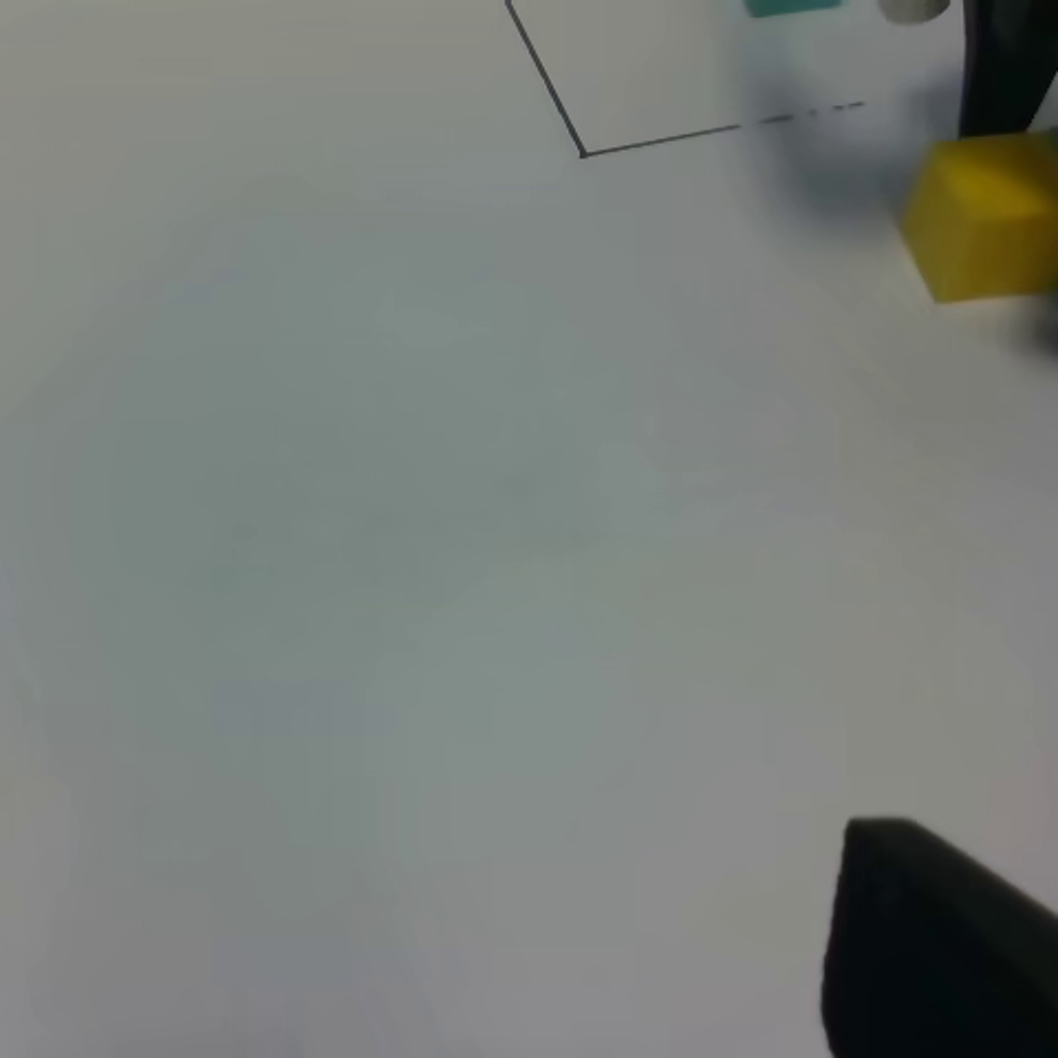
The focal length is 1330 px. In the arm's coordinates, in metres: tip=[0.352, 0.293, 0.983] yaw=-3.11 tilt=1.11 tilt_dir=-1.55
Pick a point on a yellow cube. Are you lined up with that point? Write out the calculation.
Yellow cube: pixel (981, 214)
Where the gripper would land, going straight down: below the picture
Error right in the picture ~ 0.217 m
Error up in the picture ~ 0.329 m
Picture right, in the arm's axes = (cos(yaw), sin(yaw)) = (cos(-3.11), sin(-3.11)) = (-1.000, -0.032)
Picture up, in the arm's axes = (-sin(yaw), cos(yaw)) = (0.032, -1.000)
Move = error right * picture right + error up * picture up = 0.217 * (-1.000, -0.032) + 0.329 * (0.032, -1.000) = (-0.206, -0.336) m
Target = tip + move = (0.352, 0.293) + (-0.206, -0.336) = (0.146, -0.043) m
Distance to move = sqrt((-0.206)**2 + (-0.336)**2) = 0.394 m
Lined up (within 0.02 m)? 0.394 >= 0.02, so no
